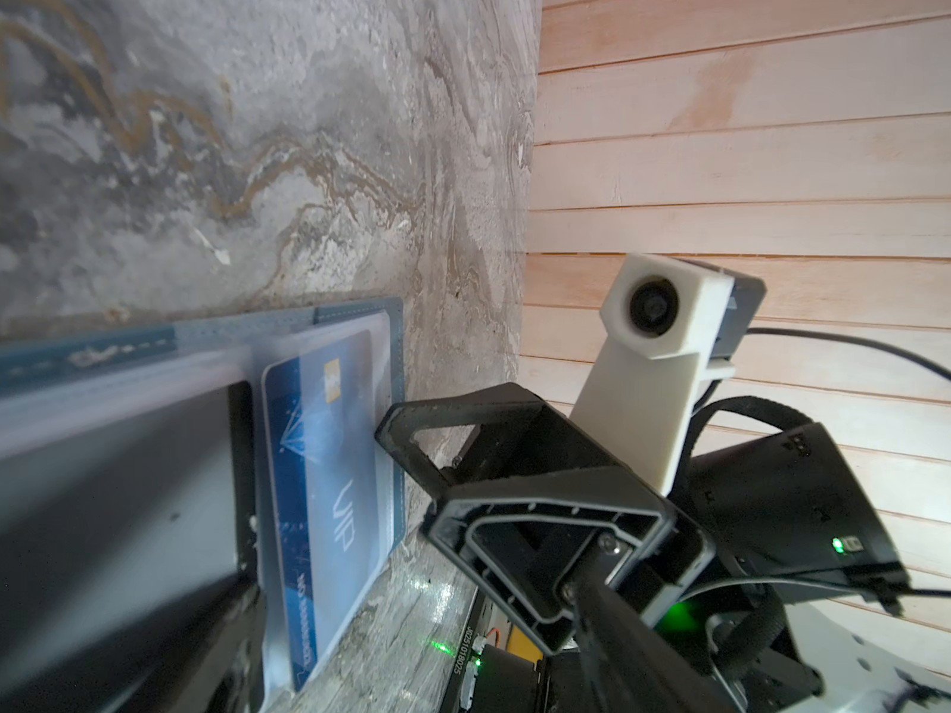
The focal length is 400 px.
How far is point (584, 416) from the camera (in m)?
0.19
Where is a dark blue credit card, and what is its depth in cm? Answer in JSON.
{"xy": [319, 388], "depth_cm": 10.7}
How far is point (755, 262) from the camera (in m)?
0.45
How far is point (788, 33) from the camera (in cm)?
37.2
